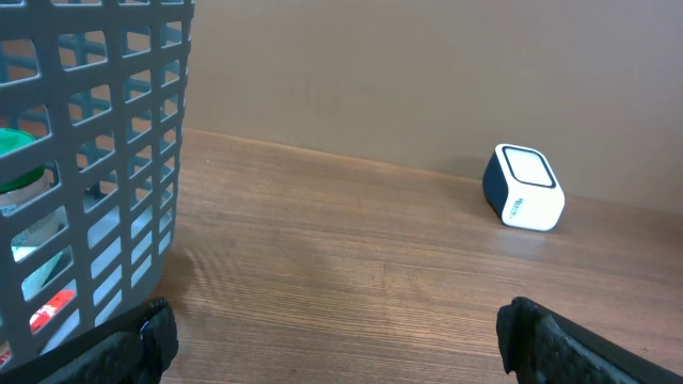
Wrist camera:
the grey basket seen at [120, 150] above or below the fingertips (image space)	Above.
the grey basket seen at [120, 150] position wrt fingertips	Left: 119 millimeters, up: 11 millimeters and forward: 104 millimeters.
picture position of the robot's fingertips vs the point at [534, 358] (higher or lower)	Higher.
